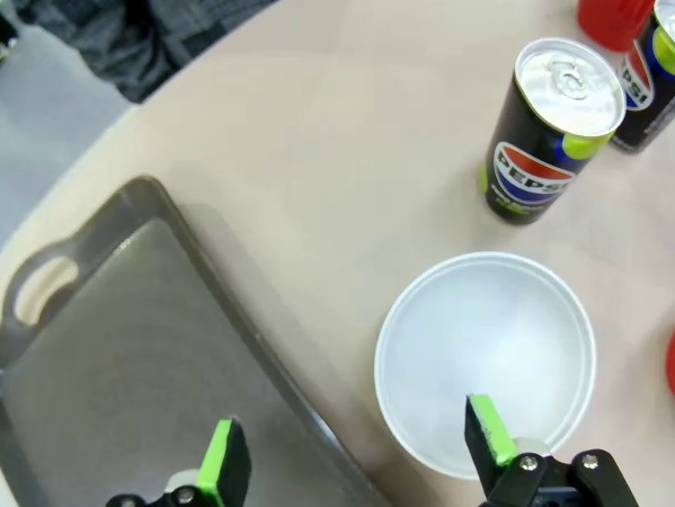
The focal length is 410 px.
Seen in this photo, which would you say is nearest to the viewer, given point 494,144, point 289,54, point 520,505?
point 520,505

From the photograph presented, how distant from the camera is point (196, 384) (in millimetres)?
232

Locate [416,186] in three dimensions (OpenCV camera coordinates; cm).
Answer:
(5.2, -4.4, 26.3)

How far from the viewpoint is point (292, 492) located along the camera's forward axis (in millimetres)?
218

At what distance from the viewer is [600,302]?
24.0 cm

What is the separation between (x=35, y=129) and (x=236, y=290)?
1665mm

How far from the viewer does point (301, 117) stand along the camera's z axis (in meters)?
0.279

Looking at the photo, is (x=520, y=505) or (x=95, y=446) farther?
(x=95, y=446)

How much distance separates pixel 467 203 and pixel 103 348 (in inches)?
10.39

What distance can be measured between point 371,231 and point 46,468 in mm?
296

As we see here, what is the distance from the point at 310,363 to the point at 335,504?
9.1cm

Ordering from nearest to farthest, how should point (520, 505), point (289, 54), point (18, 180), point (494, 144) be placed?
point (520, 505)
point (494, 144)
point (289, 54)
point (18, 180)

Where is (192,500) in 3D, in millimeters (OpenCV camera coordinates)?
(-36, 62, 85)

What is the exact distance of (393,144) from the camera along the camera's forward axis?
0.271 meters

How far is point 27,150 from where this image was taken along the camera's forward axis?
4.195ft

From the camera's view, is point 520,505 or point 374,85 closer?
point 520,505

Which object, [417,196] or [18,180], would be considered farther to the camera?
[18,180]

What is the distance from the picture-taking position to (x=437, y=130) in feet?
0.896

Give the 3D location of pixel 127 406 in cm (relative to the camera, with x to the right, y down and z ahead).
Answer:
(-13.7, 10.0, 23.1)

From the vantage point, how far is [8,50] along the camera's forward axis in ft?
4.831

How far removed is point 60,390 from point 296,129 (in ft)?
0.832

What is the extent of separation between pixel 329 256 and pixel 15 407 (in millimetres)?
272

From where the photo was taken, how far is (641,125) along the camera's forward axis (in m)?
0.225
